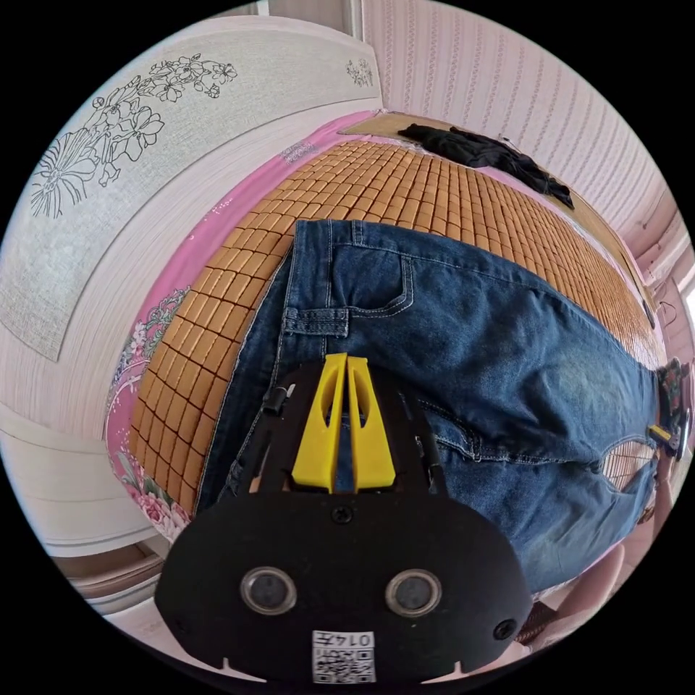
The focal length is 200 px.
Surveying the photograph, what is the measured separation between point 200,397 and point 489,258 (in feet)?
1.100

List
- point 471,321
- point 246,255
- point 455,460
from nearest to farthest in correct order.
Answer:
1. point 455,460
2. point 471,321
3. point 246,255

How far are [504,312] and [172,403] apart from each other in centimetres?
34.8

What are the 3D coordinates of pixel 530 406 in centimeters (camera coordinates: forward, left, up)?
(13.4, -16.0, -4.6)

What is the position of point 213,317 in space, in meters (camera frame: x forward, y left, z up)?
(0.189, 0.146, 0.040)

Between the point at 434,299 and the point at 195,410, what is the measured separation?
0.801 ft

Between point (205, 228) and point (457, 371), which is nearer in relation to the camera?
point (457, 371)

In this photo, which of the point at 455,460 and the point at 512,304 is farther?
the point at 512,304

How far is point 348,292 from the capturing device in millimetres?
172

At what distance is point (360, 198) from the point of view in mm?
247

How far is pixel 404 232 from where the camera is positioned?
18.9 centimetres

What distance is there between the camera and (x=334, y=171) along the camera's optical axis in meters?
0.285

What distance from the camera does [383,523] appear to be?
1.70 inches

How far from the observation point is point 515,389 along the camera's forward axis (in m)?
0.140

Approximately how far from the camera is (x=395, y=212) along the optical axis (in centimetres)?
23.8

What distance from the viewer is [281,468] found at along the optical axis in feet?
0.203

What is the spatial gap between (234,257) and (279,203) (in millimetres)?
118

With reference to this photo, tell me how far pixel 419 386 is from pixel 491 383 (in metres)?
0.060

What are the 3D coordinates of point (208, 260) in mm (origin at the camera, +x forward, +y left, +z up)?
(220, 190, 128)

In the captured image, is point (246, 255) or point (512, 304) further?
point (246, 255)

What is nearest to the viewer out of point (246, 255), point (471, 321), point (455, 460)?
point (455, 460)

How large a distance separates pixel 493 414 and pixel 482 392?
0.074 feet

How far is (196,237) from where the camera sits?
0.234 metres
